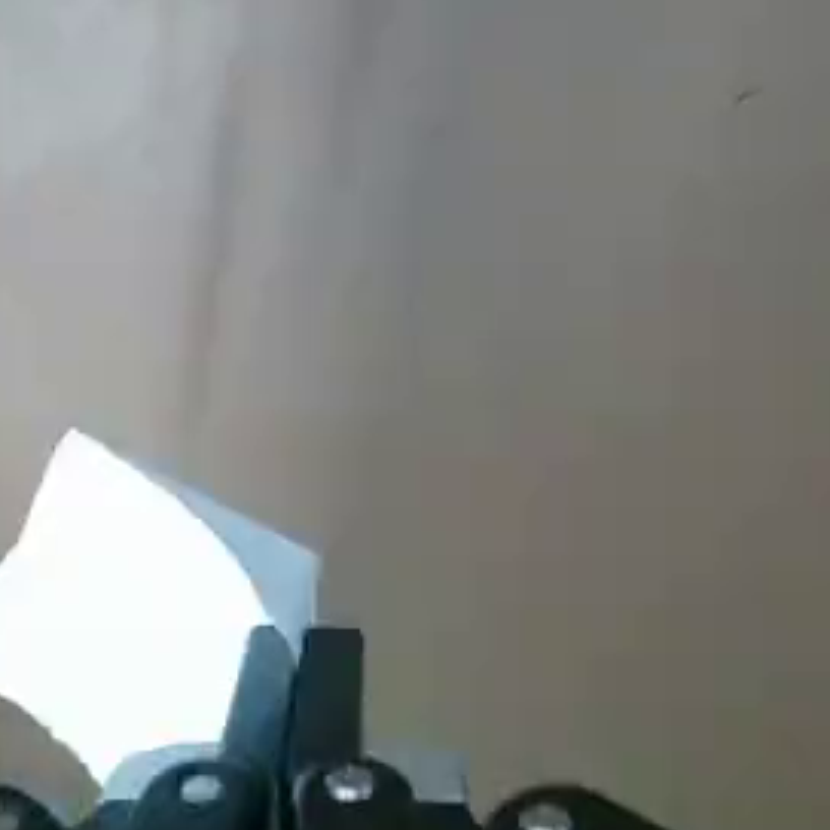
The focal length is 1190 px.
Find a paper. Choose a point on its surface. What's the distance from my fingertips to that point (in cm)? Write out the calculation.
Where the fingertips would meet: pixel (311, 681), depth ≈ 15.6 cm
Paper: pixel (132, 590), depth ≈ 17.3 cm
Ahead = object depth - fingertip depth = 17.3 - 15.6 = 1.7 cm
Right of the fingertips ≈ -2.7 cm
Down from the fingertips ≈ -0.7 cm
Total distance = √(ahead² + right² + down²) = √(1.7² + (-2.7)² + (-0.7)²) = 3.3 cm
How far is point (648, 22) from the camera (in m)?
0.415
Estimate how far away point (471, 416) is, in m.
0.506
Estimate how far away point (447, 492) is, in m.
0.525
